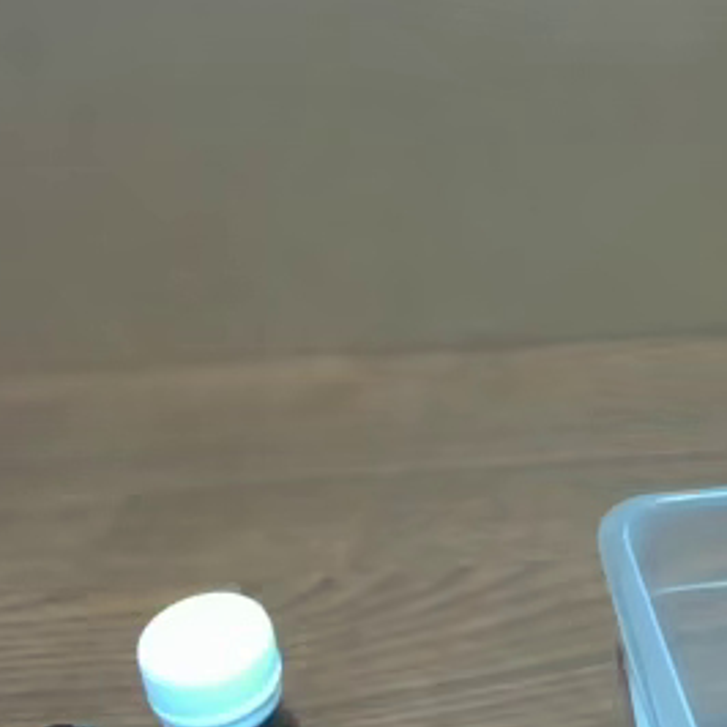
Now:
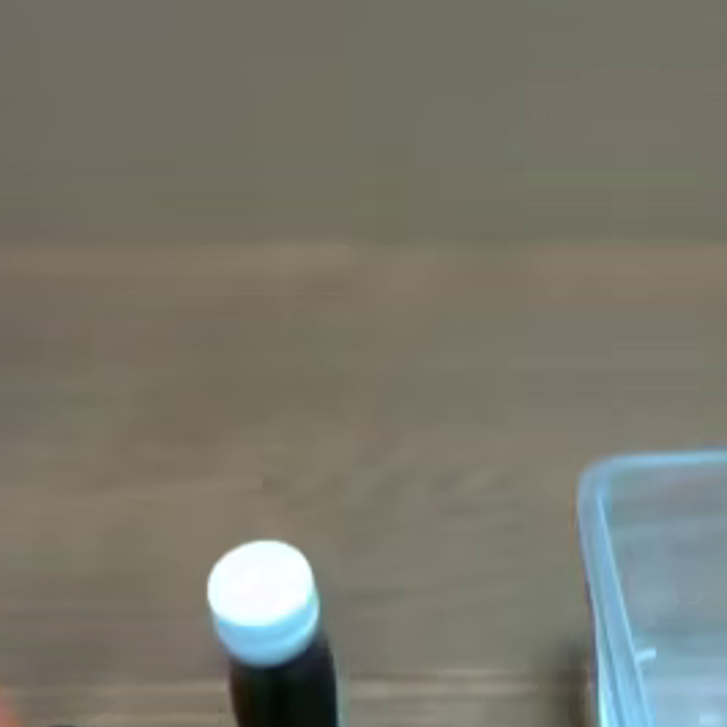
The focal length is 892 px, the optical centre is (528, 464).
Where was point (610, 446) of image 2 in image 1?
hidden
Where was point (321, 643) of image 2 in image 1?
[286, 719]
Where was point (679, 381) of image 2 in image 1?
[706, 466]
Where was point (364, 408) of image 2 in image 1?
[362, 509]
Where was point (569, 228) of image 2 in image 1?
[577, 335]
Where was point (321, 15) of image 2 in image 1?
[315, 131]
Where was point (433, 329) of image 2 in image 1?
[436, 431]
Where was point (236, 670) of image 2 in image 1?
out of view
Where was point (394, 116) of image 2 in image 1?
[392, 228]
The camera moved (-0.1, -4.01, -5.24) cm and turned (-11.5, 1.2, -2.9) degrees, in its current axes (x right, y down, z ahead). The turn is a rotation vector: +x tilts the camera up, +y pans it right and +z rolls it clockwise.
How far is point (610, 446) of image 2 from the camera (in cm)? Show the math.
In image 1: hidden, so can't triangulate
Estimated depth ≈ 47.1 cm
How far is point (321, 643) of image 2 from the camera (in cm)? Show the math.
In image 1: (286, 719)
Lens distortion: small
Without the rotation = (286, 719) rotated by (11.5, -1.2, 2.9) degrees = (267, 522)
Parallax in y = 522 - 643 = -121 px
Pixels from centre = 522 - 464 = 58 px
Depth = (focal length * move down - pixels from centre * move ahead) / parallax = (892 * (-4.01) - 58 * (-5.24)) / (-121) = (-3576.92 - (-303.92)) / (-121) = -3273 / (-121) = 27.0 cm
